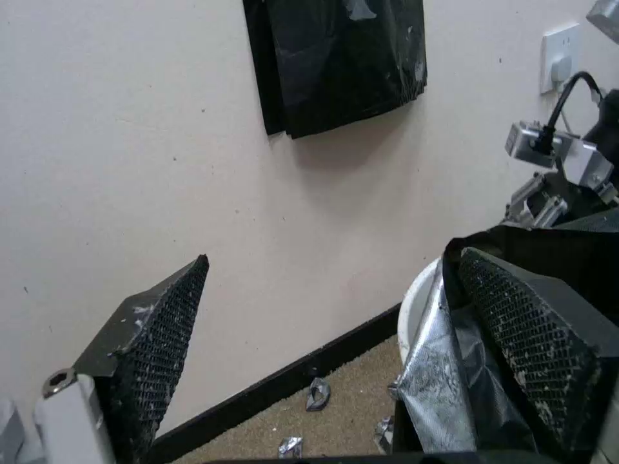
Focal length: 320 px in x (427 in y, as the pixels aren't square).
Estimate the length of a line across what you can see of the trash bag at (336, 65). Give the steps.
True size ≈ 29.7 cm
Opposite edges: (255, 70), (426, 60)
Size in pixels = sqrt((426 - 255)^2 + (70 - 60)^2) = 171 px
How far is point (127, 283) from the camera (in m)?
0.53
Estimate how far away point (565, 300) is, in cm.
8.5
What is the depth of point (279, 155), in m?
0.55
